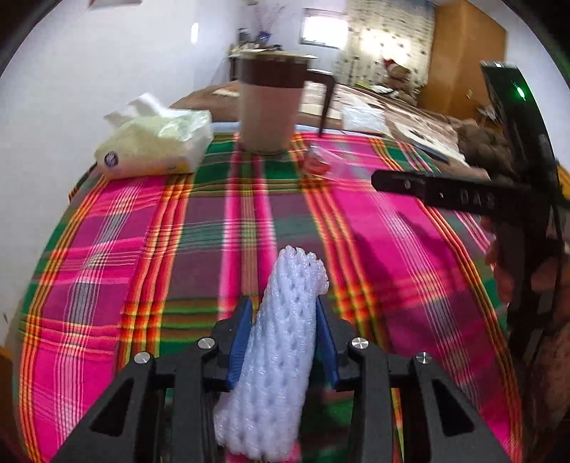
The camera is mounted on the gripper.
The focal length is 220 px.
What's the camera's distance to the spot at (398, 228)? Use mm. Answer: Looking through the camera, the spot at (398, 228) is about 187 mm away.
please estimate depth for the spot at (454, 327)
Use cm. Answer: The spot at (454, 327) lies at roughly 12.2 cm from the camera.
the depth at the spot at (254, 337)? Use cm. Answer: Looking through the camera, the spot at (254, 337) is about 8.9 cm away.
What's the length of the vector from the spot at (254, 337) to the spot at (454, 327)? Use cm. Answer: A straight line from the spot at (254, 337) to the spot at (454, 327) would be 15.2 cm long.
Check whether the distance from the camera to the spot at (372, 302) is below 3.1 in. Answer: No
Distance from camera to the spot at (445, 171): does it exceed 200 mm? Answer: Yes
